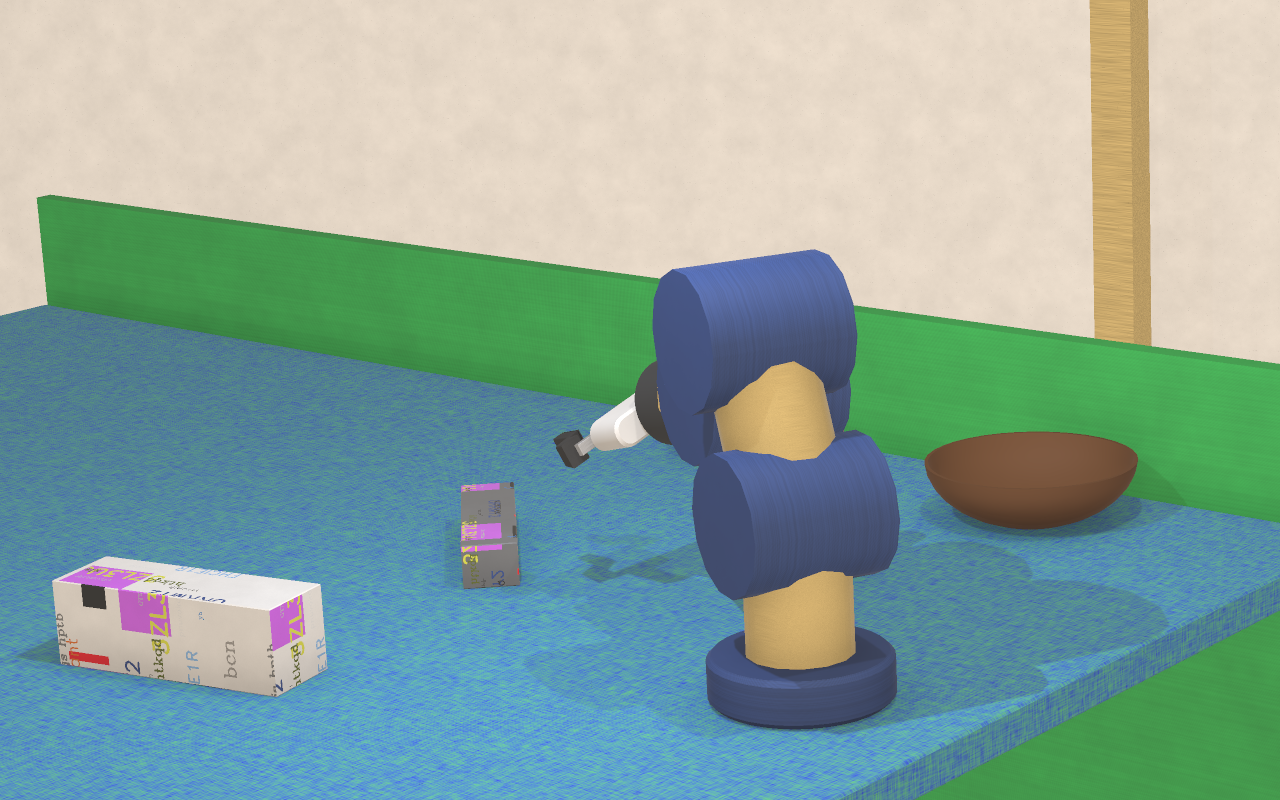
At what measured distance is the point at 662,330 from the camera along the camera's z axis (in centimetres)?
214.5

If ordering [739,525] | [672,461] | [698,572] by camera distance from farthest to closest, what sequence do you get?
[672,461] → [698,572] → [739,525]

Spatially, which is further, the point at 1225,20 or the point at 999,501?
the point at 1225,20

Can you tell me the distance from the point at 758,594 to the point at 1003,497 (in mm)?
426

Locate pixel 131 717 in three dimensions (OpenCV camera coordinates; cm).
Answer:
(-36.6, 22.9, 218.3)

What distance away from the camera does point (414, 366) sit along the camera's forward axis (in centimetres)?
318.6

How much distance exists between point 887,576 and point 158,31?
301.1 centimetres

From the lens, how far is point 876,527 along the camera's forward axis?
2087 millimetres

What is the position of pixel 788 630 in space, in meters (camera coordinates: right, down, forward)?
(0.103, 0.160, 2.100)

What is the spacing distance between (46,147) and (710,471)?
335.3cm

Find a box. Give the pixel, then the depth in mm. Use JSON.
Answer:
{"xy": [191, 625], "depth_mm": 2231}

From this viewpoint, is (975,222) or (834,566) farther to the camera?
(975,222)

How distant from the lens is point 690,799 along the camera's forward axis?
197.7cm

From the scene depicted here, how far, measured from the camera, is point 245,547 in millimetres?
2579

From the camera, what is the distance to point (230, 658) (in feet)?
7.286

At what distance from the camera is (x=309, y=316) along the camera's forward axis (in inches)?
129.24

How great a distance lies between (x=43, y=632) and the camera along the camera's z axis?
238.3 cm

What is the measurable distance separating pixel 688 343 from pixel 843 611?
0.215 meters
